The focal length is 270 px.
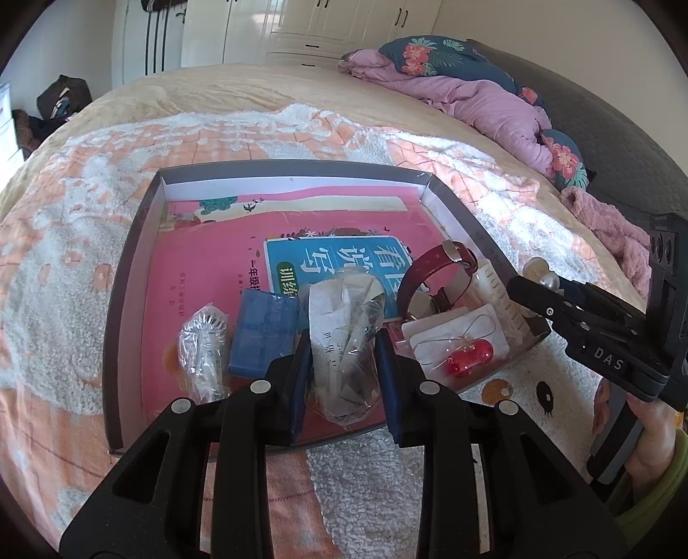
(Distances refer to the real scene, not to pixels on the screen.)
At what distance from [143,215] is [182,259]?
4.8 centimetres

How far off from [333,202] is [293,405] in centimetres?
21.9

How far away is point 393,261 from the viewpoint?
0.733ft

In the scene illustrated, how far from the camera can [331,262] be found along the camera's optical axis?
20.3cm

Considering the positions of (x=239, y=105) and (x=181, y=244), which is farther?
(x=239, y=105)

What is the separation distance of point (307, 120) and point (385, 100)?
1.869ft

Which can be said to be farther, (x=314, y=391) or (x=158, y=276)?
(x=158, y=276)

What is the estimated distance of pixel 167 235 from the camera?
0.18 metres

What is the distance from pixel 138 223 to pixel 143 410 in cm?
12.7

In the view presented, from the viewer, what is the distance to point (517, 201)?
0.38m

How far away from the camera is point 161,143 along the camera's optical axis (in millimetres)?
286

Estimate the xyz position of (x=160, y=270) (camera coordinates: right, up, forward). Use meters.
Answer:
(-0.137, 0.003, 0.163)

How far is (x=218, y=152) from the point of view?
0.29m

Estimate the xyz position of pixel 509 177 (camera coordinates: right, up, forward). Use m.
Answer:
(0.365, 0.214, 0.473)

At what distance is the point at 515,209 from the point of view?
365mm

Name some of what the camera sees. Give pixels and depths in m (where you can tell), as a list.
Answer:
- card [469,361]: 0.139 m
- shallow grey tray [293,166]: 0.238 m
- red watch strap [443,262]: 0.140 m
- pink book [207,275]: 0.171 m
- clear plastic bag [340,327]
- blue box [262,336]: 0.115 m

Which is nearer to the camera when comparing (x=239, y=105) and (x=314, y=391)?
(x=314, y=391)

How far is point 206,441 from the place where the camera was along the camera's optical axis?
0.201 ft
